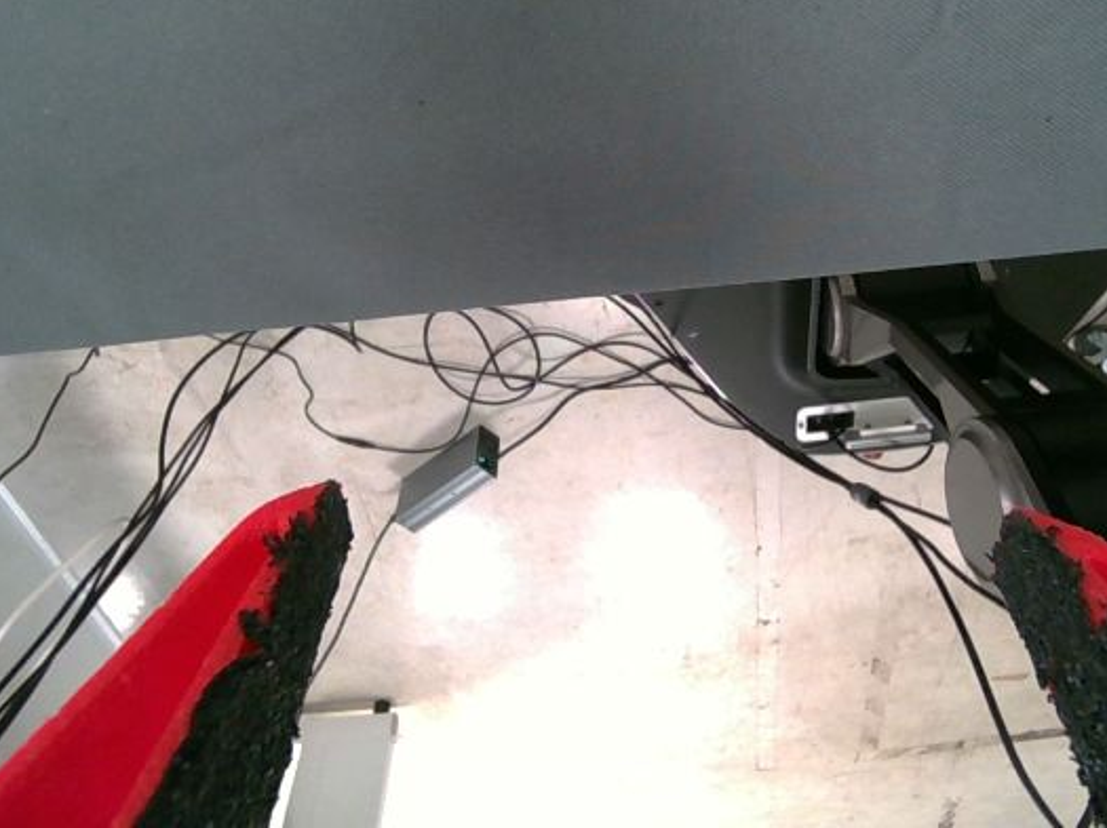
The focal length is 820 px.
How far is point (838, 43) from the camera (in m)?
0.194
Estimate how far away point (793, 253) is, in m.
0.228
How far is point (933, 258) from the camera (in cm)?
23.0
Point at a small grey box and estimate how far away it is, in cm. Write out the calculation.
Position in the image: (469, 464)
Edges: (395, 512), (499, 443)
Size in pixels = sqrt((499 - 395)**2 + (512 - 443)**2) = 125 px
Actual size ~ 22.1 cm
Distance = focal length * actual size / size in pixels = 820 * 22.1 / 125 = 145.0 cm
